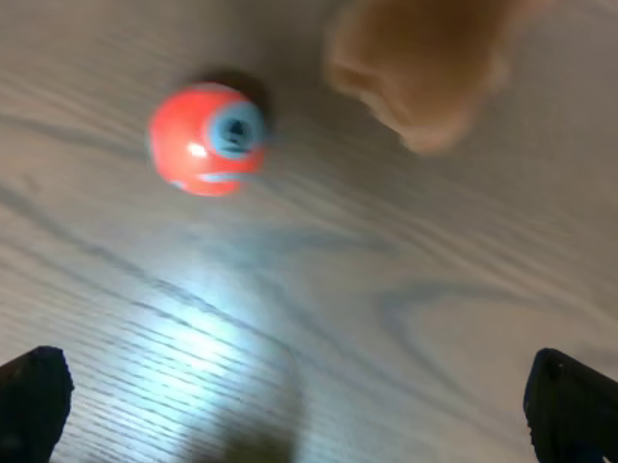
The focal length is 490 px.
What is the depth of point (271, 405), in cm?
29.8
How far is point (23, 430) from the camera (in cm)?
8.6
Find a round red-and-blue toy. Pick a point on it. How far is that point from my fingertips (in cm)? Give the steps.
Where the fingertips would meet: pixel (288, 374), depth ≈ 9.5 cm
Round red-and-blue toy: pixel (206, 127), depth ≈ 23.5 cm
Forward = object depth - fingertip depth = 23.5 - 9.5 = 14.0 cm
Right of the fingertips ≈ -4.1 cm
Down from the fingertips ≈ -7.0 cm
Distance = √(forward² + right² + down²) = √(14.0² + (-4.1)² + (-7.0)²) = 16.2 cm
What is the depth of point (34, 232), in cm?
28.7
